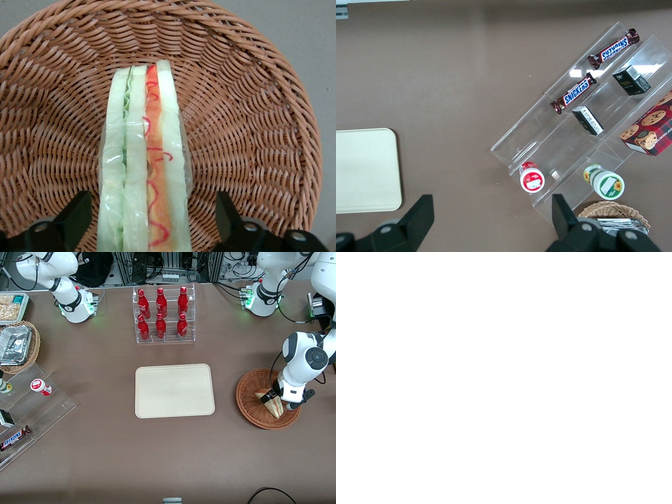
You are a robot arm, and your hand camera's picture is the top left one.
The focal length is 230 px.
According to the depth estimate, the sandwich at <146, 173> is 5 inches from the camera.
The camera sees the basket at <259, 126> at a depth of 8 inches.
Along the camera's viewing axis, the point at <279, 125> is 8 inches out.
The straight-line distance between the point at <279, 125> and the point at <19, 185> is 10 inches.
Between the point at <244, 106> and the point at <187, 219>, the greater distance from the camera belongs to the point at <244, 106>.
